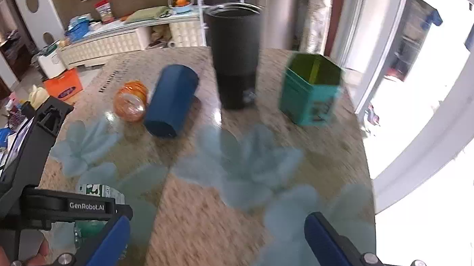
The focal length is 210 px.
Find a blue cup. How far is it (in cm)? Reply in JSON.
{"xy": [170, 100], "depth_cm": 30.7}
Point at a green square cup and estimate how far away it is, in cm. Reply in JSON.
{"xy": [311, 90], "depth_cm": 26.3}
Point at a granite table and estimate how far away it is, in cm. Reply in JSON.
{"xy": [217, 229], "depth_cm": 25.7}
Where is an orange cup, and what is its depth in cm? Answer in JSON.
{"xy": [129, 100], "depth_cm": 33.0}
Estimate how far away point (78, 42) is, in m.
1.581
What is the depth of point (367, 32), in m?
1.022
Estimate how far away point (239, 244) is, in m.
0.244
